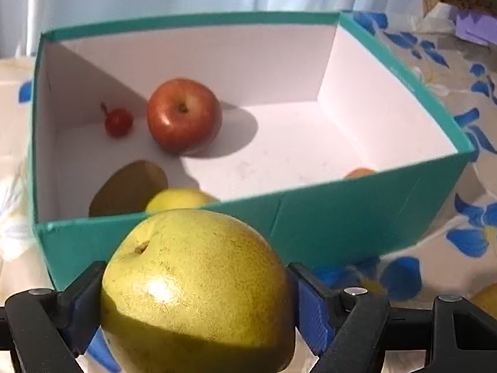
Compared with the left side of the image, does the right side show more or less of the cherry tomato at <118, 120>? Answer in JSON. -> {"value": "less"}
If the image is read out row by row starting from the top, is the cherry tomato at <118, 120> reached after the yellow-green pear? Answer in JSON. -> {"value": "no"}
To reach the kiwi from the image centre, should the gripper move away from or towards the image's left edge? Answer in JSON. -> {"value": "towards"}
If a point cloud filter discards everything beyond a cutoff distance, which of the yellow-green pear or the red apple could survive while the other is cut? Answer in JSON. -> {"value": "the yellow-green pear"}
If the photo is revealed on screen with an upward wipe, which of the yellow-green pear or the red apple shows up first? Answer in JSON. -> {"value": "the yellow-green pear"}
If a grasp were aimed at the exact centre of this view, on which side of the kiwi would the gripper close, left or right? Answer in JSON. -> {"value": "right"}
